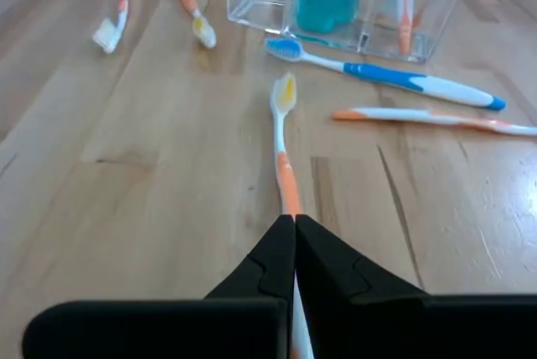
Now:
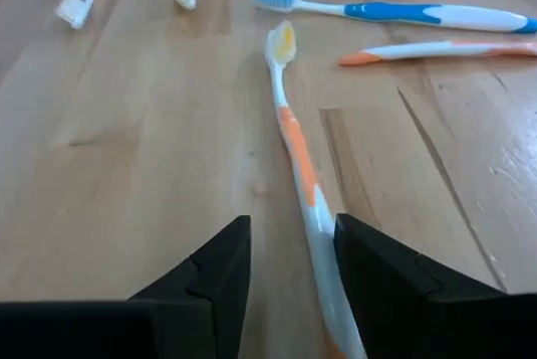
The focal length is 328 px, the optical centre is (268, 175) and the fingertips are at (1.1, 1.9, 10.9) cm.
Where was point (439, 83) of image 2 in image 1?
[413, 146]
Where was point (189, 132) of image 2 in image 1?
[199, 163]
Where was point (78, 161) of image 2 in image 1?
[103, 177]
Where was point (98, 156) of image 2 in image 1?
[121, 175]
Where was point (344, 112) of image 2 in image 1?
[331, 161]
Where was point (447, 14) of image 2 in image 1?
[429, 84]
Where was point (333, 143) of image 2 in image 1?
[318, 189]
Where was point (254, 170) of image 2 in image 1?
[251, 203]
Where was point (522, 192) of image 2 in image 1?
[463, 248]
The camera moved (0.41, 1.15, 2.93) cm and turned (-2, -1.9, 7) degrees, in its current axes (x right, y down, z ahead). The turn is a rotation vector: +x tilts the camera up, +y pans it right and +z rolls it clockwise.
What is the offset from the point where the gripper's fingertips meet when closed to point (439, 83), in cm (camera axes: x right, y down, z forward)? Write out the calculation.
Match in image 1: (413, 146)
Lens distortion: small
Corrected for the turn = (413, 146) rotated by (2, 1.9, -7) degrees = (421, 115)
Parallax in y = 115 - 83 = 32 px
Pixels from centre = 115 - 175 = -60 px
Depth = (focal length × move down - pixels from centre × move ahead) / parallax = (328 × 1.15 - (-60) × 2.93) / 32 = (377.2 - (-175.8)) / 32 = 553 / 32 = 17.3 cm
Right of the camera = (x - centre x) × depth / focal length = (439 - 268) × 17.3 / 328 = 9.0 cm
Down from the camera = (y - centre y) × depth / focal length = (83 - 175) × 17.3 / 328 = -4.9 cm
Offset = (right, down, depth) - fingertips = (9.0, -4.9, 17.3) - (1.1, 1.9, 10.9) = (7.9, -6.8, 6.4) cm
If I closed now, would that point be between the fingertips? no
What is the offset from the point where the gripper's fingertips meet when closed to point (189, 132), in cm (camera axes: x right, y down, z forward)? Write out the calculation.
Match in image 1: (199, 163)
Lens distortion: small
Corrected for the turn = (199, 163) rotated by (2, 1.9, -7) degrees = (209, 159)
Parallax in y = 159 - 132 = 27 px
Pixels from centre = 159 - 175 = -16 px
Depth = (focal length × move down - pixels from centre × move ahead) / parallax = (328 × 1.15 - (-16) × 2.93) / 27 = (377.2 - (-46.88)) / 27 = 424.08 / 27 = 15.7 cm
Right of the camera = (x - centre x) × depth / focal length = (189 - 268) × 15.7 / 328 = -3.8 cm
Down from the camera = (y - centre y) × depth / focal length = (132 - 175) × 15.7 / 328 = -2.1 cm
Offset = (right, down, depth) - fingertips = (-3.8, -2.1, 15.7) - (1.1, 1.9, 10.9) = (-4.9, -4.0, 4.8) cm
If I closed now, would that point be between the fingertips? no
